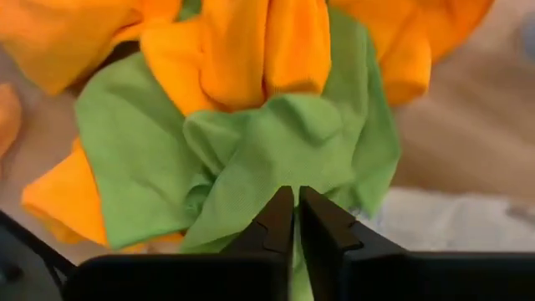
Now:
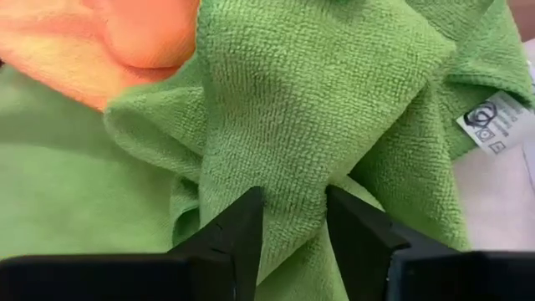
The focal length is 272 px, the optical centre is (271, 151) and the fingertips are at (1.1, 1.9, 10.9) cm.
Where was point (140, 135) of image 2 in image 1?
[196, 137]
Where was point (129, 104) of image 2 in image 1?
[200, 123]
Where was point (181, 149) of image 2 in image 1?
[213, 154]
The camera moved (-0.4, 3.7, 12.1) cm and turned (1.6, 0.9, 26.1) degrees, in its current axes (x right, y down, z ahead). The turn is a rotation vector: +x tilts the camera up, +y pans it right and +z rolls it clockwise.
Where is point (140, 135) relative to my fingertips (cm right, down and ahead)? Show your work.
Match in image 1: (196, 137)
Lens distortion: small
Corrected for the turn = (196, 137) rotated by (-1.6, -0.9, -26.1) degrees = (195, 180)
Shift in x = 195 - 140 = 55 px
Pixels from centre = 195 - 271 = -76 px
Depth = (focal length · move right - pixels from centre · move ahead) / shift = (272 · (-0.4) - (-76) · 12.1) / 55 = (-108.8 - (-919.6)) / 55 = 810.8 / 55 = 14.7 cm
Right of the camera = (x - centre x) · depth / focal length = (140 - 271) · 14.7 / 272 = -7.1 cm
Down from the camera = (y - centre y) · depth / focal length = (135 - 151) · 14.7 / 272 = -0.9 cm
Offset = (right, down, depth) - fingertips = (-7.1, -0.9, 14.7) - (1.1, 1.9, 10.9) = (-8.2, -2.8, 3.8) cm
Between the fingers? no
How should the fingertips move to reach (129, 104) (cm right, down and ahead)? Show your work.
Match in image 1: (200, 123)
Lens distortion: small
Corrected for the turn = (200, 123) rotated by (-1.6, -0.9, -26.1) degrees = (192, 165)
Shift in x = 192 - 129 = 63 px
Pixels from centre = 192 - 271 = -79 px
Depth = (focal length · move right - pixels from centre · move ahead) / shift = (272 · (-0.4) - (-79) · 12.1) / 63 = (-108.8 - (-955.9)) / 63 = 847.1 / 63 = 13.4 cm
Right of the camera = (x - centre x) · depth / focal length = (129 - 271) · 13.4 / 272 = -7.0 cm
Down from the camera = (y - centre y) · depth / focal length = (104 - 151) · 13.4 / 272 = -2.3 cm
Offset = (right, down, depth) - fingertips = (-7.0, -2.3, 13.4) - (1.1, 1.9, 10.9) = (-8.1, -4.2, 2.5) cm
Between the fingers? no
